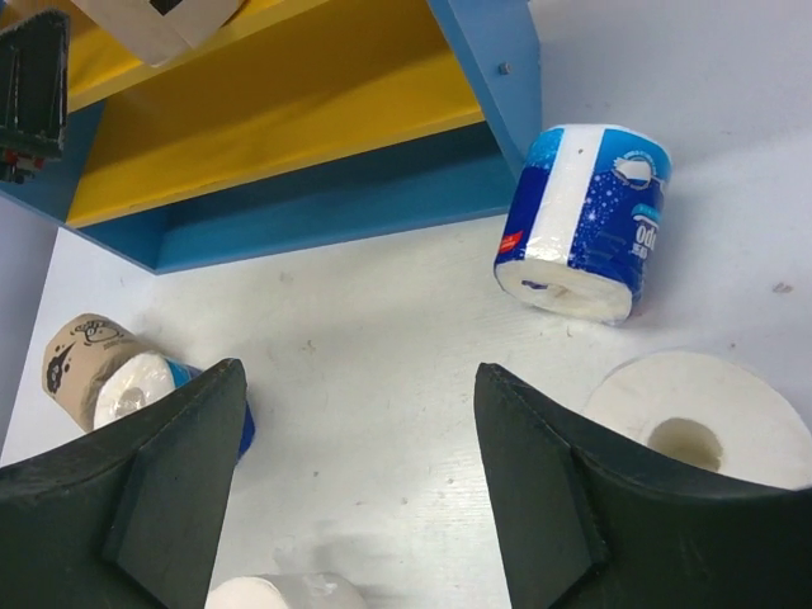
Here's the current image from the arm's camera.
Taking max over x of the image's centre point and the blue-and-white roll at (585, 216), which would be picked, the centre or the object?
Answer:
The object
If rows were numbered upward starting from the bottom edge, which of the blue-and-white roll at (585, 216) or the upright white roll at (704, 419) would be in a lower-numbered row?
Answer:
The upright white roll
